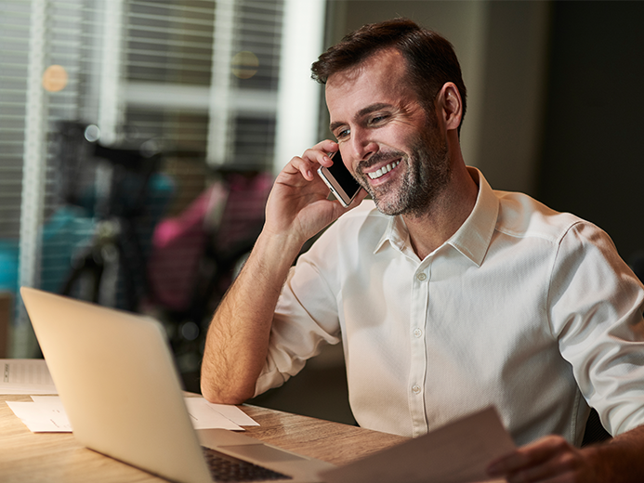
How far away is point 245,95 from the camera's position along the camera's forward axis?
13.7ft

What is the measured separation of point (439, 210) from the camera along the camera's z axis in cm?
142

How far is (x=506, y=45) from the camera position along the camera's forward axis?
433cm

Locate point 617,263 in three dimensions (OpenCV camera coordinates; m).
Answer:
(0.53, 0.04, 1.25)

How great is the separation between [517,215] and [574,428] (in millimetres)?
422

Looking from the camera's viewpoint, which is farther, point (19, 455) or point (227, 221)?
point (227, 221)

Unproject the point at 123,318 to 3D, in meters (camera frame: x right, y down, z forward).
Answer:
(-0.24, 0.09, 0.82)

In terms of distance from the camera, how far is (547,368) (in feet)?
4.25

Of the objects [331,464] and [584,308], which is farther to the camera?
[584,308]

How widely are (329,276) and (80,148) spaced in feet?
7.33

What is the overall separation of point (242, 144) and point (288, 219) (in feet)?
9.15

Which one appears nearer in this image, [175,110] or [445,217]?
[445,217]

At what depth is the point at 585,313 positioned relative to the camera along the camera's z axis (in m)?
1.20

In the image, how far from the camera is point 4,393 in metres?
1.27

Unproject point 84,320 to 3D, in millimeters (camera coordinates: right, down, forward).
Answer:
(-311, 104, 900)

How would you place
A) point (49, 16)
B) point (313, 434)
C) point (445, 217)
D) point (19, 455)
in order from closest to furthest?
point (19, 455) → point (313, 434) → point (445, 217) → point (49, 16)

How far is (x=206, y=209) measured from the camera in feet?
12.7

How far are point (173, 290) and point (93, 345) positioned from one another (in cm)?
297

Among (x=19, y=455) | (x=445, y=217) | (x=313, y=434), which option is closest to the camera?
(x=19, y=455)

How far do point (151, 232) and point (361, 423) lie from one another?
8.23 ft

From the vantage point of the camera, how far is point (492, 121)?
4.37m

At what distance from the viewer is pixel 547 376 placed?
130 cm

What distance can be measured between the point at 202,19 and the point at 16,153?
4.35ft
